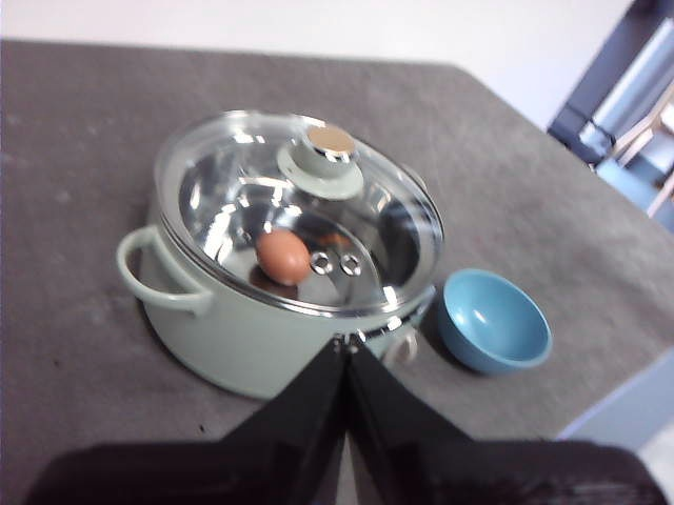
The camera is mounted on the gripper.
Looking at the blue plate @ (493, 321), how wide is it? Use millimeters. 115mm wide.
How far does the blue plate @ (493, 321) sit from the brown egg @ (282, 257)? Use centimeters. Straight line: 25.7cm.
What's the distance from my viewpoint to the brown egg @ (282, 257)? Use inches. Close to 16.2in.
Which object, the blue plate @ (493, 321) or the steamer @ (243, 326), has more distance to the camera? It's the blue plate.
